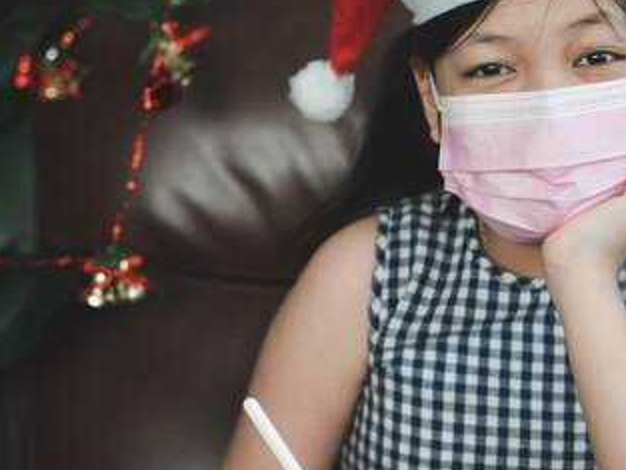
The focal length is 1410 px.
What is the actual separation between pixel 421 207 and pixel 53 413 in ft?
1.68

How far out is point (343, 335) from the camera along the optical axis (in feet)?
4.51

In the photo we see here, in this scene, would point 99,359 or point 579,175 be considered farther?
point 99,359

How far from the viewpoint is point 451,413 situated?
1335 mm

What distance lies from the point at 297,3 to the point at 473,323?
18.6 inches

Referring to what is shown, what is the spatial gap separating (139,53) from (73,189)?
0.58ft

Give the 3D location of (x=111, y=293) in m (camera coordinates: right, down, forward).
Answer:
(-0.22, 0.06, 1.56)

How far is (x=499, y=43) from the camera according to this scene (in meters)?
1.23

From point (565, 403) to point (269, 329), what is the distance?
346 millimetres

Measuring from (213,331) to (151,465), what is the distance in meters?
0.17

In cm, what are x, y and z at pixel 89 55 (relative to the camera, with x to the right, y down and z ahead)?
(-26, -21, 165)

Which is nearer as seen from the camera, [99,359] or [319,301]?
[319,301]

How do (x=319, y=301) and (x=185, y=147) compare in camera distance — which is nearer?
(x=319, y=301)

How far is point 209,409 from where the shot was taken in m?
1.61

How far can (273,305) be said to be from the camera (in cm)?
164

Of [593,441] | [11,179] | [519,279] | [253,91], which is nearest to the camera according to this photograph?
[593,441]

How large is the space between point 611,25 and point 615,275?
219 millimetres

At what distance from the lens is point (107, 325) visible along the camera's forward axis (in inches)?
64.8

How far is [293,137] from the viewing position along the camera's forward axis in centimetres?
161

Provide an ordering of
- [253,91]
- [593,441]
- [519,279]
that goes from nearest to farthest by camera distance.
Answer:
[593,441] → [519,279] → [253,91]

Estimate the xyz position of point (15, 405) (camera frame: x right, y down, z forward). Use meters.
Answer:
(-0.41, 0.23, 1.91)

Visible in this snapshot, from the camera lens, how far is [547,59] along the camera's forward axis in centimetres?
121

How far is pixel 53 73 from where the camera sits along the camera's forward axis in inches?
63.8
